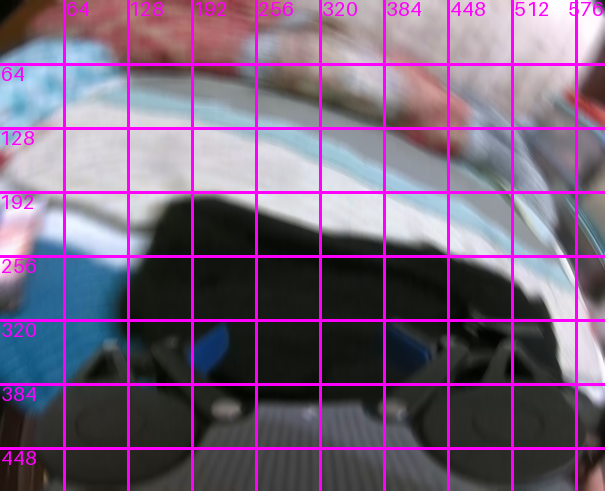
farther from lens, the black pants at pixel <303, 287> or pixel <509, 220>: Pixel <509, 220>
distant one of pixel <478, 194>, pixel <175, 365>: Pixel <478, 194>
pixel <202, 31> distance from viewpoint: 50 centimeters
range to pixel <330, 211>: 38 centimeters
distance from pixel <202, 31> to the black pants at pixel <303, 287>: 71 centimeters
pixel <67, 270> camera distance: 19 centimeters
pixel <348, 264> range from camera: 28 centimeters
